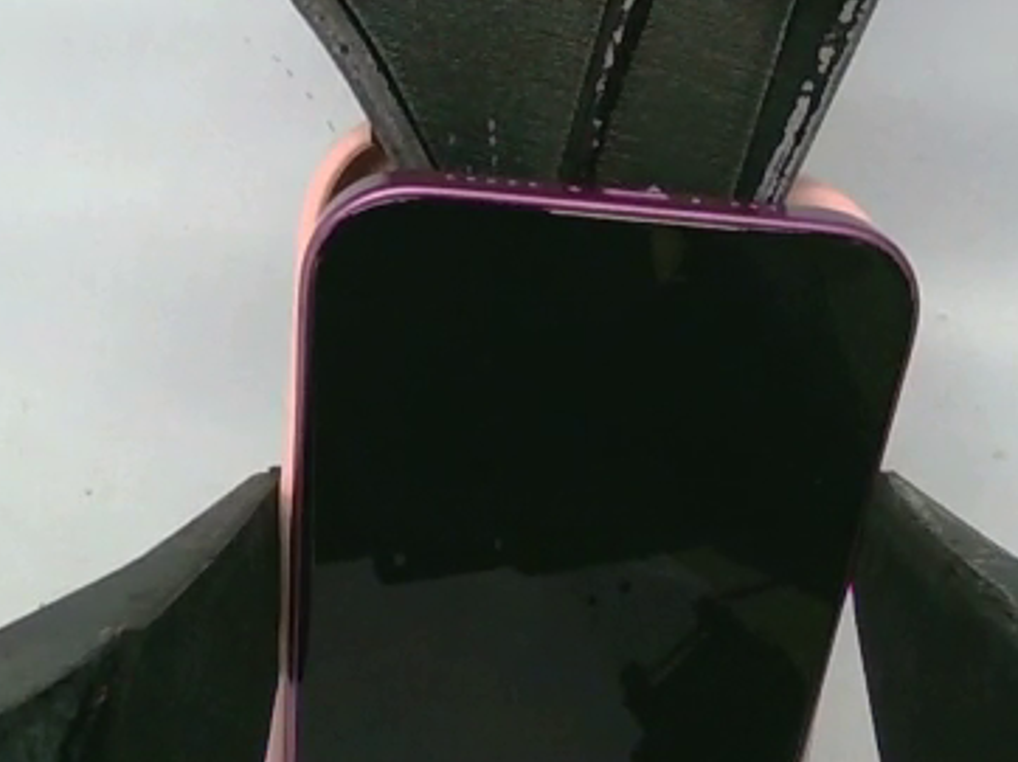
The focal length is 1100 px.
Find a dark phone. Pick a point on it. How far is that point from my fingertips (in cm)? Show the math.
Where the fingertips would meet: pixel (580, 485), depth ≈ 14.9 cm
Dark phone: pixel (594, 417), depth ≈ 12.5 cm
Ahead = object depth − fingertip depth = 12.5 − 14.9 = -2.4 cm
Right of the fingertips ≈ 0.2 cm
Down from the fingertips ≈ -1.1 cm
Straight-line distance = √(ahead² + right² + down²) = √((-2.4)² + 0.2² + (-1.1)²) = 2.6 cm
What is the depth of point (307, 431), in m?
0.122
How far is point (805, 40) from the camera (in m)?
0.125
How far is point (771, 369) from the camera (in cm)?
12.7
